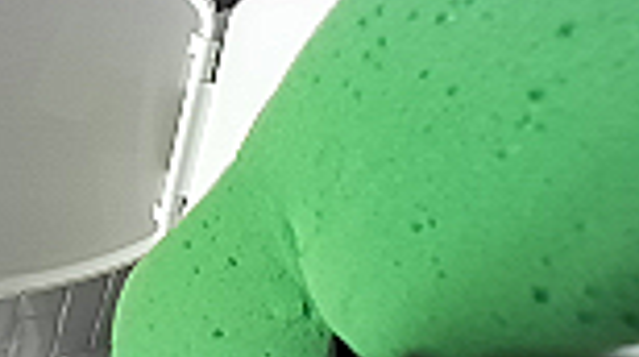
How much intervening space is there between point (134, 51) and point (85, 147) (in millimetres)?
103

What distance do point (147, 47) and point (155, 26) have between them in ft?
0.068

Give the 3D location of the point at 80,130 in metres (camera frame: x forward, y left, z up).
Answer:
(0.328, 0.224, 0.045)

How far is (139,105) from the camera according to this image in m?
0.350

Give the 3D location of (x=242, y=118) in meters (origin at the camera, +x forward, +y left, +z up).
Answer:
(0.343, 0.073, 0.057)

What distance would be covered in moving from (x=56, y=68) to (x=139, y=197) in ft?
0.474

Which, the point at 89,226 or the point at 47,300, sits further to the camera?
the point at 47,300

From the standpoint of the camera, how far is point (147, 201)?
38.8cm

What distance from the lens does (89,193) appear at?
1.155 feet

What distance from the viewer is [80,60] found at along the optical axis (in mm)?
310

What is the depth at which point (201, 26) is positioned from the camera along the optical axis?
1.169ft

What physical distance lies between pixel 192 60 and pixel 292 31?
12.0 cm

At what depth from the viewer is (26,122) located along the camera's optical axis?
30.0cm

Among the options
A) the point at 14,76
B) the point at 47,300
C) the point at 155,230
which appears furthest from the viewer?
the point at 47,300

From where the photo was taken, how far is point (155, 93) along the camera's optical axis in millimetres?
355

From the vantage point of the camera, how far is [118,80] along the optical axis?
33.2 centimetres

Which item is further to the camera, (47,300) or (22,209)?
(47,300)

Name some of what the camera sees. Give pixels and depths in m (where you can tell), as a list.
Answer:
- sponge (441, 197)
- raised lid (68, 122): 0.320 m
